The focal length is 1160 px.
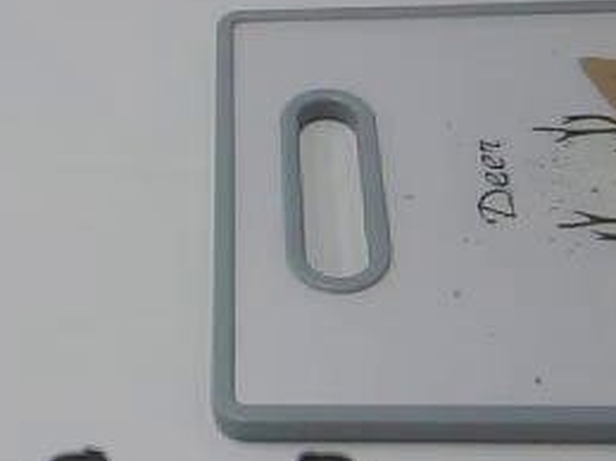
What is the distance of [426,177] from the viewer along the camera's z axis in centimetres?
47.6

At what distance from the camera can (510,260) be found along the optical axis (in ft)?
1.468

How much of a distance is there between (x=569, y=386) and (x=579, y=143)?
4.72 inches

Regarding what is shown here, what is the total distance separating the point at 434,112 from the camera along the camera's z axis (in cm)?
50.0

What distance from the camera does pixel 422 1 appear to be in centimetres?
55.9

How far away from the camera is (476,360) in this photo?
1.367ft

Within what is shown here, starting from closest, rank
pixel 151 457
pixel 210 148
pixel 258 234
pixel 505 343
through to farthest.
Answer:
1. pixel 151 457
2. pixel 505 343
3. pixel 258 234
4. pixel 210 148

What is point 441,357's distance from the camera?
41.7 cm

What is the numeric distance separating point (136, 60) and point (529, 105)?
0.173 m

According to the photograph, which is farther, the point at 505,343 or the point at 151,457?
the point at 505,343

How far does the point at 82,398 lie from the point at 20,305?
0.163 feet

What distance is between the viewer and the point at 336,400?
15.88 inches

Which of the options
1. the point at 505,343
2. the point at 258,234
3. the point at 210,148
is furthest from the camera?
the point at 210,148

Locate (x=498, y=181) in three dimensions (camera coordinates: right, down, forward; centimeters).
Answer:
(7.5, -1.9, 47.4)

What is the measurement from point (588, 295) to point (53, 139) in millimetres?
226

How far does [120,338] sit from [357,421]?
9.3 centimetres

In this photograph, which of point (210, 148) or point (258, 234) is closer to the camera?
point (258, 234)

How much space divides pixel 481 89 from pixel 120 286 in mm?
181

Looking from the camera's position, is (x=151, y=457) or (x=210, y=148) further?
(x=210, y=148)

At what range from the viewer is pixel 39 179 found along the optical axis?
1.563 ft

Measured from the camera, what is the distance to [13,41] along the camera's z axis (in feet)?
1.755

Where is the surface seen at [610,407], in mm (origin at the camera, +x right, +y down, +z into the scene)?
(100, 59, 406)

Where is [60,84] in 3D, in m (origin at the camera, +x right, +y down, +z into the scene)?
(-0.111, -0.066, 0.515)
